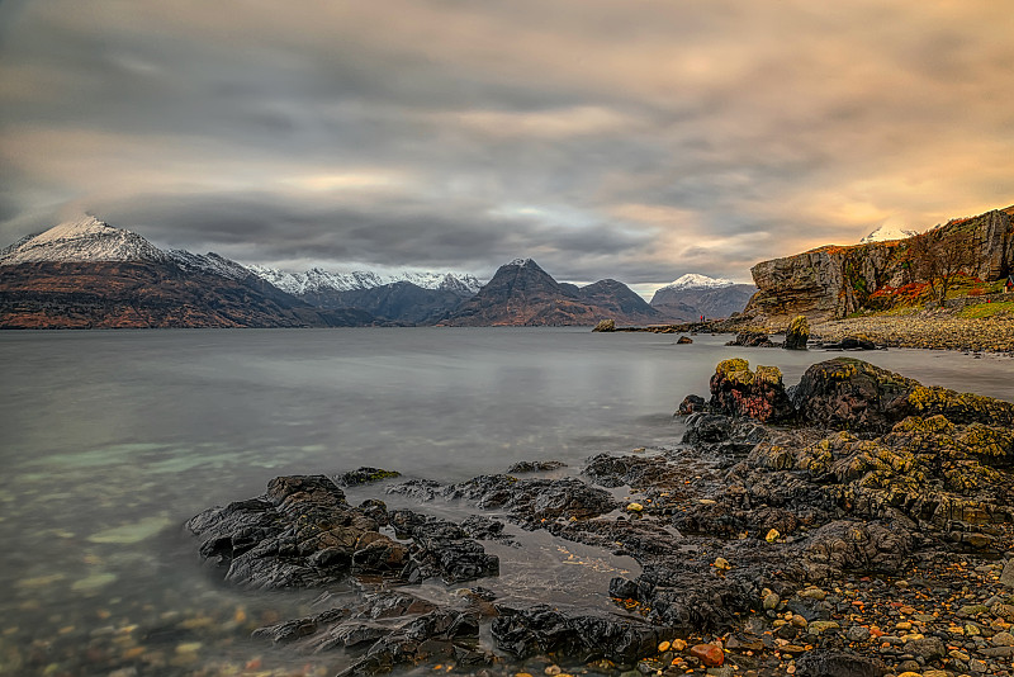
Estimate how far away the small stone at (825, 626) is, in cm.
540.2
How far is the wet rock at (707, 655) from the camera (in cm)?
508.2
